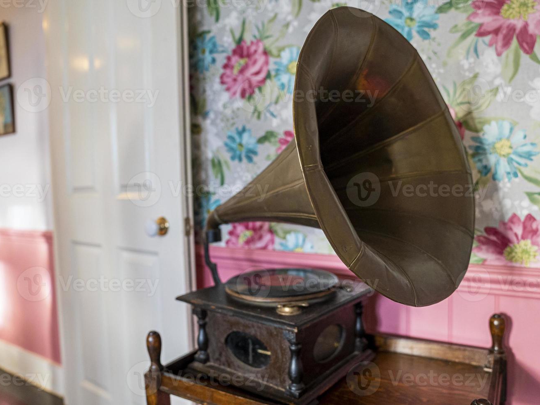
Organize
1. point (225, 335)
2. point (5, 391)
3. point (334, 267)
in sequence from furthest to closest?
point (5, 391)
point (334, 267)
point (225, 335)

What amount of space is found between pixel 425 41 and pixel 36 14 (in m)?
2.10

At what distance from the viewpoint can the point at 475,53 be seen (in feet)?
3.42

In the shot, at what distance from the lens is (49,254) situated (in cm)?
226

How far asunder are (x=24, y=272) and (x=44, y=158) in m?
0.71

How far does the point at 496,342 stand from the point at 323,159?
64 cm

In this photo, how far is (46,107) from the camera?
7.22 feet

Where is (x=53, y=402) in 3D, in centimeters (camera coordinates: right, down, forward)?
(-118, 109, 220)

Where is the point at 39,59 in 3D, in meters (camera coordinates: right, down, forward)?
(-1.25, -0.78, 2.19)

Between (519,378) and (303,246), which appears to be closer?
(519,378)

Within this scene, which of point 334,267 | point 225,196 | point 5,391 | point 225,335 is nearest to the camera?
point 225,335

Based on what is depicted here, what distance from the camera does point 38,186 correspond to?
2.30m

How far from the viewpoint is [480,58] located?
1.04 meters

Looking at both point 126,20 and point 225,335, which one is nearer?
point 225,335

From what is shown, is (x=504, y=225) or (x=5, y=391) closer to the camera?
(x=504, y=225)

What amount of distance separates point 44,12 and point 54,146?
0.60m

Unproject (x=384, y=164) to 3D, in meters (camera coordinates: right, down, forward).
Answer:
(0.28, -0.10, 0.98)

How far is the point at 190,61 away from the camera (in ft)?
5.17

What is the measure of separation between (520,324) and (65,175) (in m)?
1.84

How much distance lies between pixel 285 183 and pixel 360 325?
19.0 inches

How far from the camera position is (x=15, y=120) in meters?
2.41

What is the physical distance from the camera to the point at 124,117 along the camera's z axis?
1561 mm

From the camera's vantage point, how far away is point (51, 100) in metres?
1.84
